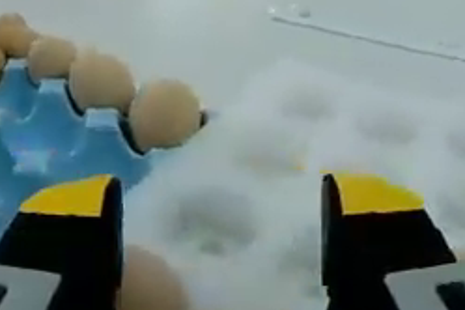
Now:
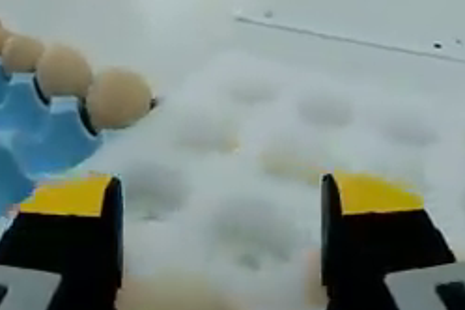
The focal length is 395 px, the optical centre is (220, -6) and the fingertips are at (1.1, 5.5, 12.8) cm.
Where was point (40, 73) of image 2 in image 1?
[72, 81]
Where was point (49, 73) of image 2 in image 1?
[83, 82]
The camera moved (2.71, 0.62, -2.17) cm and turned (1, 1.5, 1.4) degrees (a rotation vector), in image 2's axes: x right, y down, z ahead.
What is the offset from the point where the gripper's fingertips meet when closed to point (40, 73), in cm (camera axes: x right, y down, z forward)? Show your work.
Match in image 1: (72, 81)
Lens distortion: too large to triangulate
Depth by eye ≈ 25.0 cm
Right of the camera ≈ -12.5 cm
Down from the camera ≈ 5.5 cm
From the fingertips = (right, down, depth) - fingertips = (-12.5, 5.5, 25.0) - (1.1, 5.5, 12.8) = (-13.6, 0.0, 12.2) cm
If I closed now, would that point be between the fingertips? no
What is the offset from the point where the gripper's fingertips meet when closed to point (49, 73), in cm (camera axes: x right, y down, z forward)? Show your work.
Match in image 1: (83, 82)
Lens distortion: too large to triangulate
Depth by eye ≈ 24.7 cm
Right of the camera ≈ -11.7 cm
Down from the camera ≈ 5.4 cm
From the fingertips = (right, down, depth) - fingertips = (-11.7, 5.4, 24.7) - (1.1, 5.5, 12.8) = (-12.8, -0.1, 11.9) cm
If I closed now, would that point be between the fingertips? no
